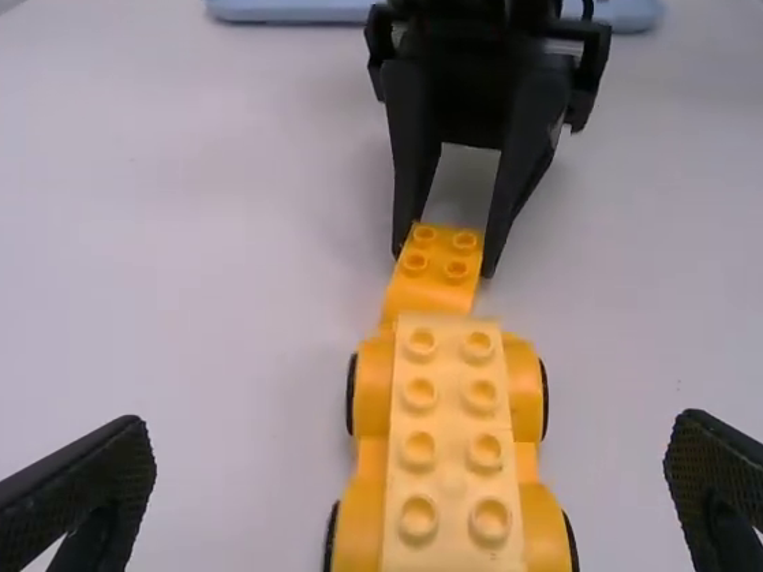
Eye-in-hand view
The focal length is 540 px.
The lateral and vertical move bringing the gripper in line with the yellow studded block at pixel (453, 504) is 1.0 centimetres right and 3.3 centimetres down.
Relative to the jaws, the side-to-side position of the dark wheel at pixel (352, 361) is 1.8 centimetres left.
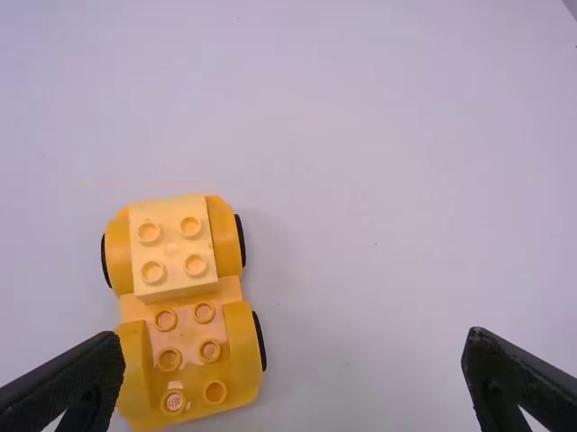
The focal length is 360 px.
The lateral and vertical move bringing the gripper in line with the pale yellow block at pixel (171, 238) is 4.8 centimetres left and 0.5 centimetres up.
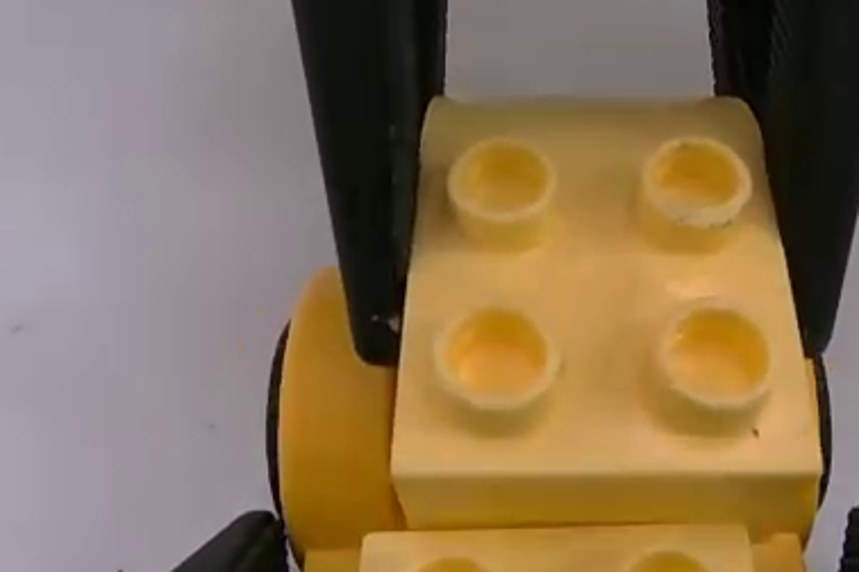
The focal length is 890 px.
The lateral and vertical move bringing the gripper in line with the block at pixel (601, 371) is 0.3 centimetres right and 3.2 centimetres up.
